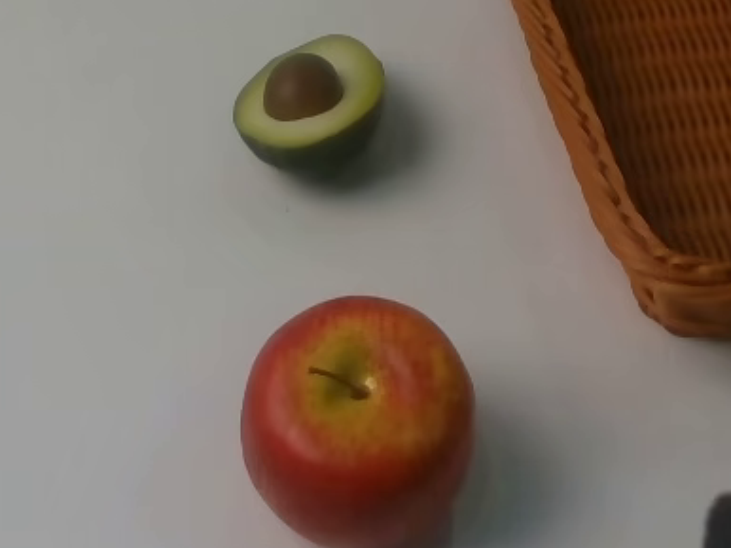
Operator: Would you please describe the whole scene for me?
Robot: A red and yellow apple with a stem sits on a pale, plain surface, with half an avocado, its pit still in place, lying above it. Part of an orange-brown woven basket is visible at the upper right. A small part of something dark shows at the lower right edge.
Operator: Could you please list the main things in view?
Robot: An apple, a halved avocado and a woven basket.
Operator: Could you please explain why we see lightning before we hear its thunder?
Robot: Light travels much faster than sound, so the flash reaches us first.
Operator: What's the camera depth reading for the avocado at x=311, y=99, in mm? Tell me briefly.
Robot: The distance between the lens and the avocado at x=311, y=99 is 477 mm.
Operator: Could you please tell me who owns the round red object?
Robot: I can't tell who owns it from a photo.
